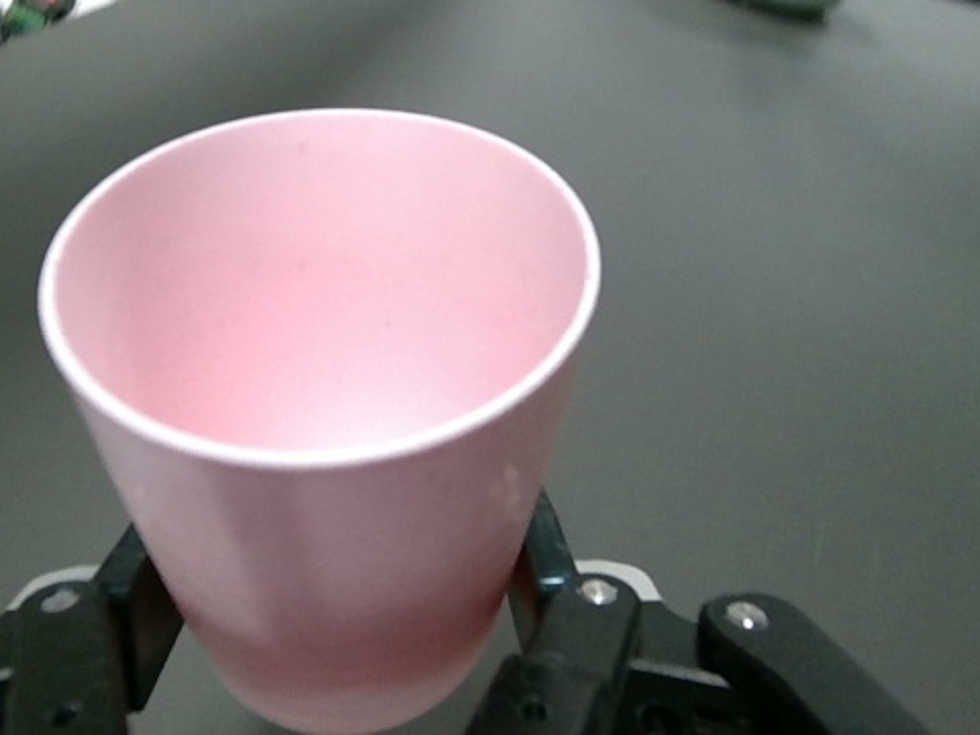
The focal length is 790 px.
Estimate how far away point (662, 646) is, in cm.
10.6
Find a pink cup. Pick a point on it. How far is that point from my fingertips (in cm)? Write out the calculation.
Where the fingertips would meet: pixel (352, 552), depth ≈ 16.4 cm
Pink cup: pixel (317, 317), depth ≈ 14.8 cm
Ahead = object depth − fingertip depth = 14.8 − 16.4 = -1.6 cm
Right of the fingertips ≈ -0.5 cm
Down from the fingertips ≈ -5.0 cm
Total distance = √(ahead² + right² + down²) = √((-1.6)² + (-0.5)² + (-5.0)²) = 5.3 cm
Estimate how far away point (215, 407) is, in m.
0.144
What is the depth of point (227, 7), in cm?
67.4
